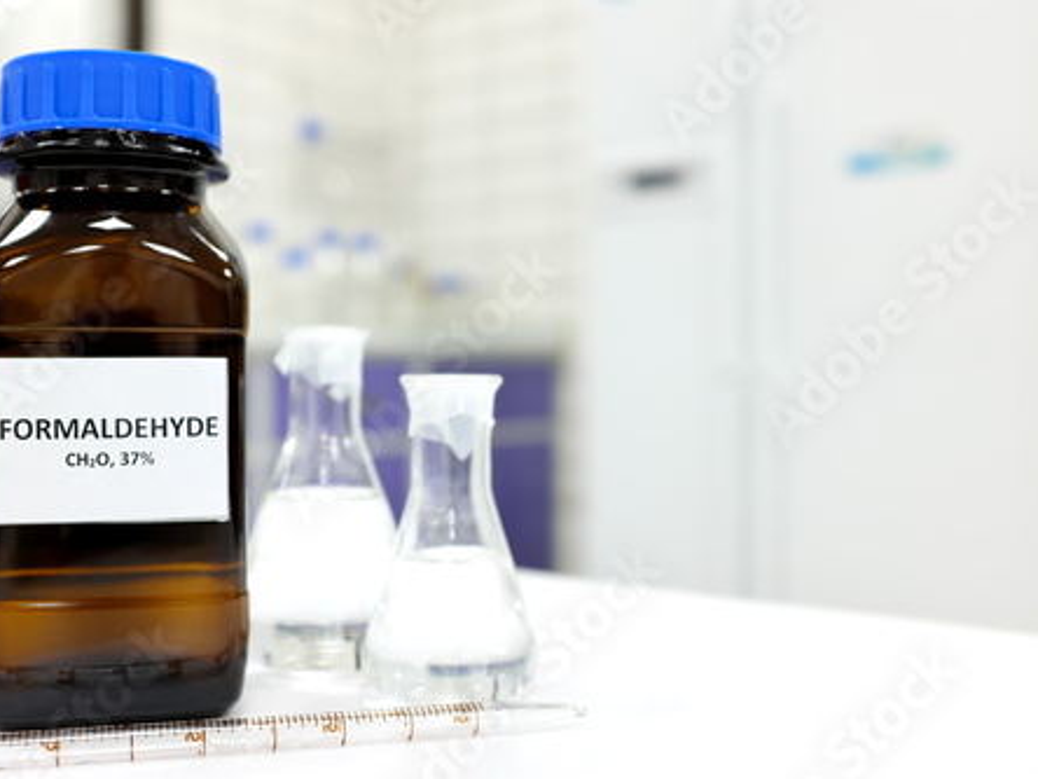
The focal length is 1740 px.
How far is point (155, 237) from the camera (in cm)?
48.5
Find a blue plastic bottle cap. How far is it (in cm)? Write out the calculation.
Location: (108, 94)
Endpoints: (1, 90), (216, 101)
Apparent size = √((216 - 1)² + (101 - 90)²) = 215 px
True size ≈ 6.0 cm
Distance from the camera = focal length · true size / apparent size = 1740 · 6.0 / 215 = 48.6 cm
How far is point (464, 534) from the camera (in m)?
0.525
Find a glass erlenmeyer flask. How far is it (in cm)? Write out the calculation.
Location: (319, 515)
Endpoints: (309, 670), (330, 328)
Apparent size = √((330 - 309)² + (670 - 328)²) = 343 px
True size ≈ 10.9 cm
Distance from the camera = focal length · true size / apparent size = 1740 · 10.9 / 343 = 55.3 cm
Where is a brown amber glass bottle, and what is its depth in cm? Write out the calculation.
Location: (108, 403)
Endpoints: (104, 721), (108, 52)
Apparent size = √((108 - 104)² + (721 - 52)²) = 669 px
True size ≈ 18.6 cm
Distance from the camera = focal length · true size / apparent size = 1740 · 18.6 / 669 = 48.4 cm
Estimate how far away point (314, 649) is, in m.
0.553
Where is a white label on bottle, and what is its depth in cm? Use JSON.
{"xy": [108, 440], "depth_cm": 48.2}
